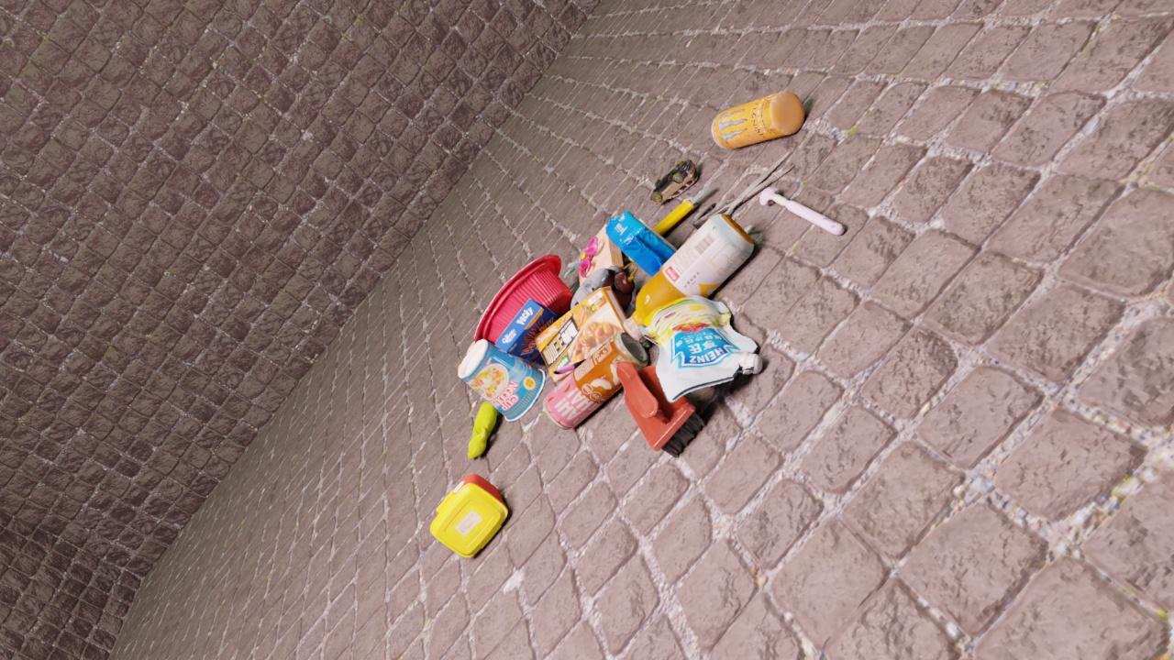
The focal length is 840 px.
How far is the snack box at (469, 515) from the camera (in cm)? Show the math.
Edges: (494, 486), (445, 546)
Real span: about 10.5 cm
Span in pixels = sqrt((494 - 445)^2 + (546 - 486)^2) = 77 px
Distance = focal length * real span / span in pixels = 840 * 10.5 / 77 = 114.5 cm
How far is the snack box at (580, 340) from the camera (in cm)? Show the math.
Edges: (544, 360), (619, 303)
Real span: about 13.4 cm
Span in pixels = sqrt((619 - 544)^2 + (360 - 303)^2) = 94 px
Distance = focal length * real span / span in pixels = 840 * 13.4 / 94 = 119.7 cm
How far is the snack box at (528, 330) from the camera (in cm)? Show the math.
Edges: (541, 304), (512, 355)
Real span: about 8.9 cm
Span in pixels = sqrt((541 - 512)^2 + (355 - 304)^2) = 59 px
Distance = focal length * real span / span in pixels = 840 * 8.9 / 59 = 126.7 cm
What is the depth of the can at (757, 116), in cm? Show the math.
Edges: (710, 132), (804, 108)
Real span: about 13.6 cm
Span in pixels = sqrt((804 - 710)^2 + (132 - 108)^2) = 97 px
Distance = focal length * real span / span in pixels = 840 * 13.6 / 97 = 117.8 cm
